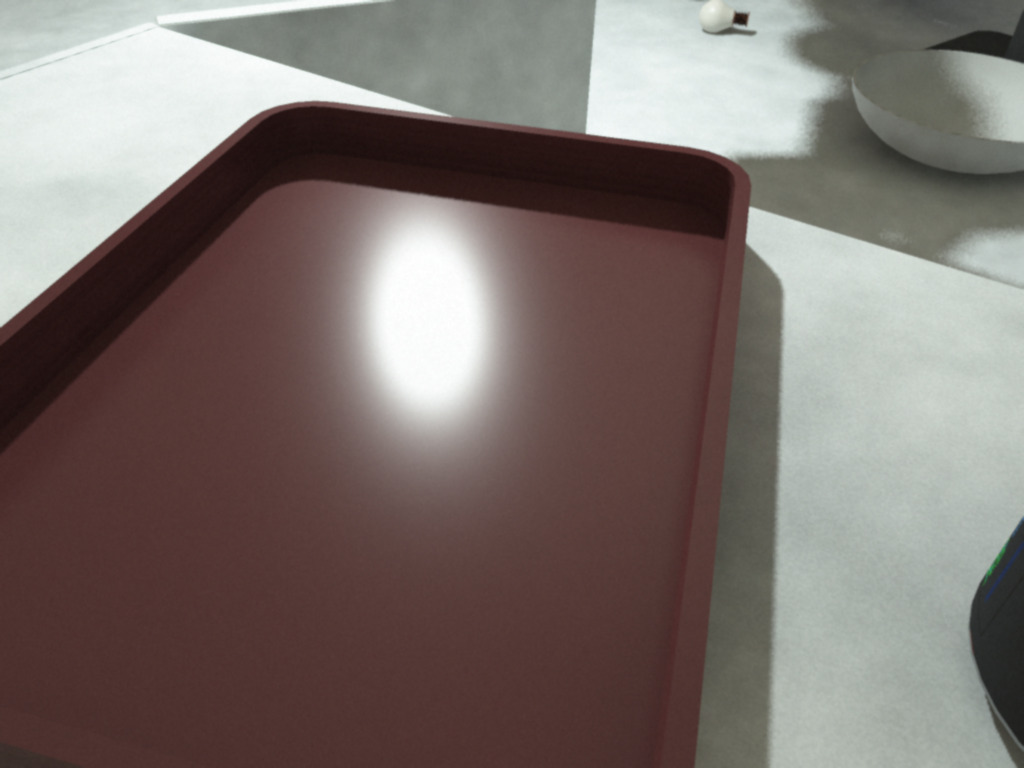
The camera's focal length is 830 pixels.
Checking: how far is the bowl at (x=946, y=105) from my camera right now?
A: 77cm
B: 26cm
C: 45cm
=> A
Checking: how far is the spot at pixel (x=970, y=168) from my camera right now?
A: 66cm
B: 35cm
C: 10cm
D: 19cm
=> A
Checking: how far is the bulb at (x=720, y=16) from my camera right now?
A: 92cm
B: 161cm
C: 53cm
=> A
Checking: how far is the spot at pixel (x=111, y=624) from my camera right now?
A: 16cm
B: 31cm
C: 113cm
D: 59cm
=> A
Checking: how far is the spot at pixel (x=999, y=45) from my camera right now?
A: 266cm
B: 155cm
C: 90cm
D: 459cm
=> C
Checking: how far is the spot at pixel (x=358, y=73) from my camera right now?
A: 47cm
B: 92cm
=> A
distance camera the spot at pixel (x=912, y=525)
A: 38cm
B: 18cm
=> B
